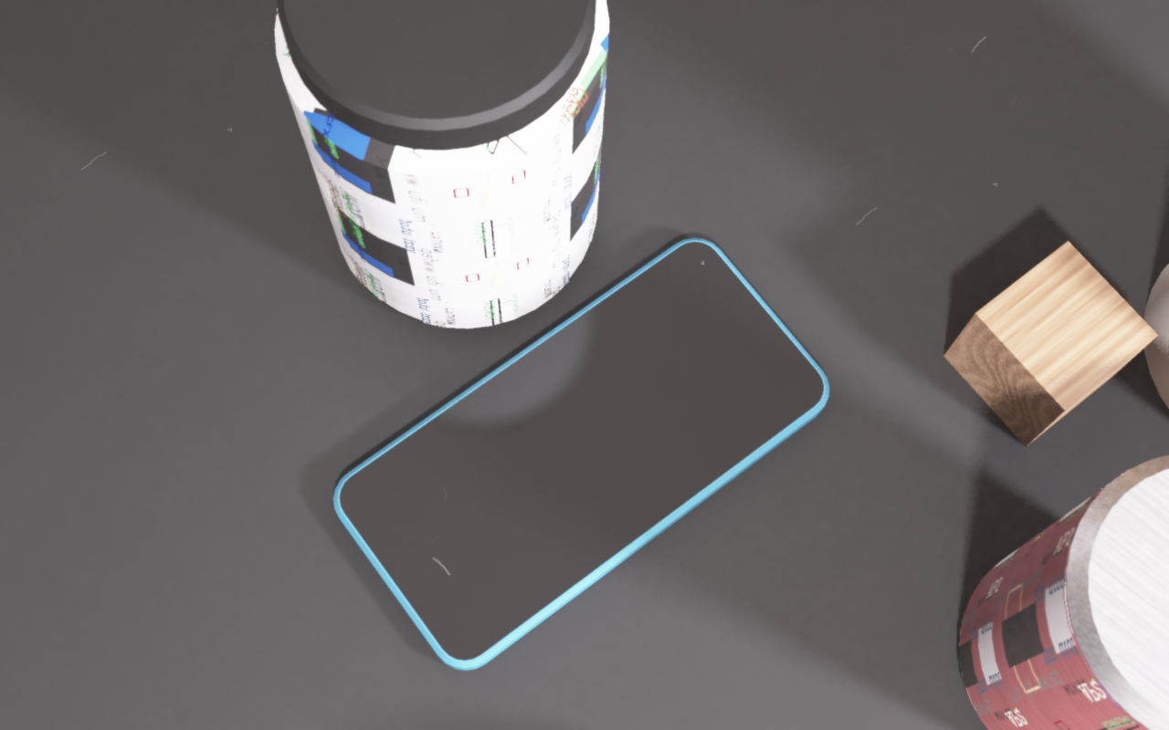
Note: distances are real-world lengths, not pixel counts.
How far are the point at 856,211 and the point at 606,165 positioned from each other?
86 mm

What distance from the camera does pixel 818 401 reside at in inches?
18.93

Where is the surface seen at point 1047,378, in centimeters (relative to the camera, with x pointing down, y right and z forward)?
(0.4, 13.9, 45.2)

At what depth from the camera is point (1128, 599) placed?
1.177 feet

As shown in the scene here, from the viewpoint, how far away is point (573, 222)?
45.4 cm

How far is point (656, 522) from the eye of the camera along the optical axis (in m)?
0.467

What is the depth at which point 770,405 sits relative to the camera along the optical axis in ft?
1.574

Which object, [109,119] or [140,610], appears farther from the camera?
[109,119]

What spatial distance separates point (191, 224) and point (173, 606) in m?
0.129

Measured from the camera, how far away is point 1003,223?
51.1 cm

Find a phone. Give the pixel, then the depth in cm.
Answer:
[579, 452], 47.4 cm

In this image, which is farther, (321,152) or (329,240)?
(329,240)

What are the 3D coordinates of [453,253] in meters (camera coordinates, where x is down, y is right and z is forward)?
(-0.032, -0.037, 0.430)

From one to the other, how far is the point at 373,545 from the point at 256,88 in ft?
0.557

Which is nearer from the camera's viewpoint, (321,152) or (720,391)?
(321,152)

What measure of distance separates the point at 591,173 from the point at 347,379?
0.359 feet

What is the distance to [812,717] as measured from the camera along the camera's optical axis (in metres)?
0.456

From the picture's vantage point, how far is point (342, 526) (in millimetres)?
473
